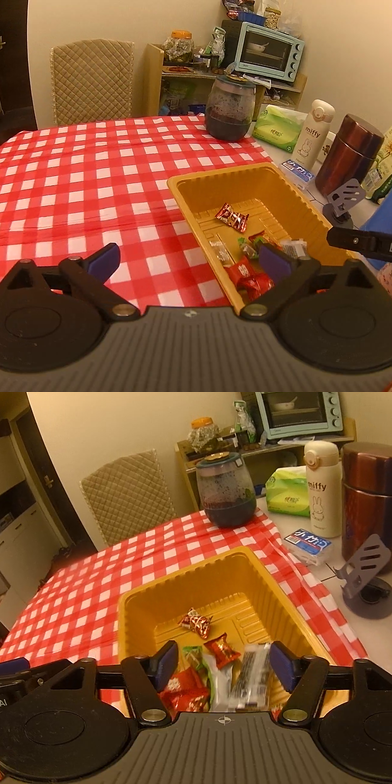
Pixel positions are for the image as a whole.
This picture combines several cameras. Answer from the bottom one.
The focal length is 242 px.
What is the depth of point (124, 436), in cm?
106.4
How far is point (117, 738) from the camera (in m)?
0.045
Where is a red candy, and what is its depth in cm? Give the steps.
Position in the image: (196, 622)
Edges: (186, 614), (209, 630)
Size in the image = √((209 - 186)² + (630 - 614)²) = 28 px
True size ≈ 4.2 cm
Distance from the camera = focal length · true size / size in the image = 242 · 4.2 / 28 = 36.3 cm
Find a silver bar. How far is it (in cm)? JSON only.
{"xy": [251, 673], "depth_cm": 24.7}
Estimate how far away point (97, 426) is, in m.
0.987
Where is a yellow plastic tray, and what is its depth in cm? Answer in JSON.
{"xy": [146, 596], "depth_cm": 35.3}
